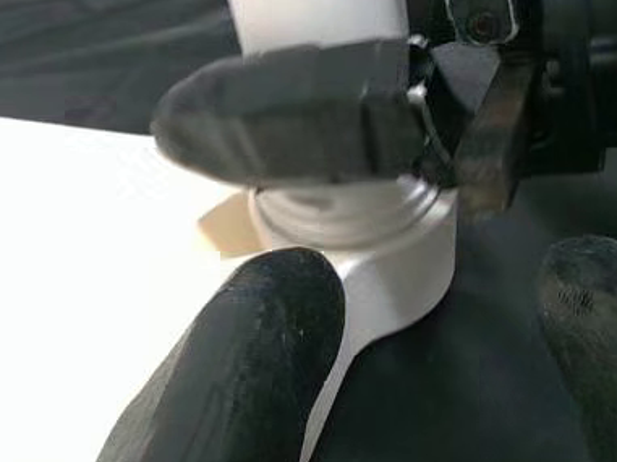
Compare the depth of point <370, 72> and point <429, 200>; which is closer to the camera?
Answer:
Point <370, 72>
How far does the camera sit from point <25, 55> in inches? No need to be exact.
Answer:
About 15 inches
Estimate depth: point <295, 375>. (Unit: inches) No need to be exact.
Answer:
About 3 inches
Please report the distance between the lens and point <279, 258>. (Unit: inches) No need to be exact.
Answer:
About 4 inches
dist point <370, 72> to point <242, 383> in inches? No need to be exact.
Answer:
About 3 inches
